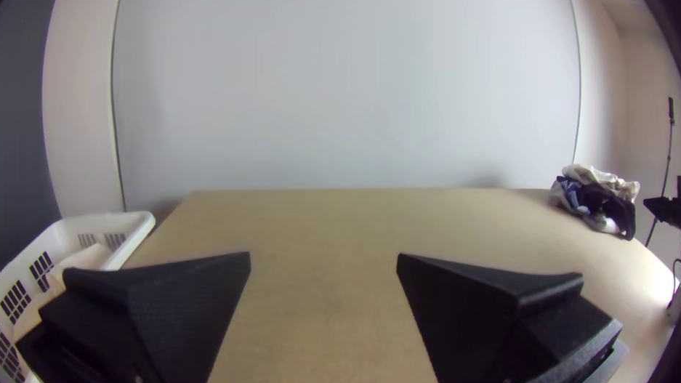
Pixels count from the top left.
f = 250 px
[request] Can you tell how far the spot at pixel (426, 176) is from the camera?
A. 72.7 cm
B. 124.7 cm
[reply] A
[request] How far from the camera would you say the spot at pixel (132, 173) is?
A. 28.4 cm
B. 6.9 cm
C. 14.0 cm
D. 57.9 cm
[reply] D
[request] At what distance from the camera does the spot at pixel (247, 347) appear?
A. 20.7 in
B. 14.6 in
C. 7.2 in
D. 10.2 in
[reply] C
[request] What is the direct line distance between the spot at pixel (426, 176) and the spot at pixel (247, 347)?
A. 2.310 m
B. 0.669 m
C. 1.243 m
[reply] B
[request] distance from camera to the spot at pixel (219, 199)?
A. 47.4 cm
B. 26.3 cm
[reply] A
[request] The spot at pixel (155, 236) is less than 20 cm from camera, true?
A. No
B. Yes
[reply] A
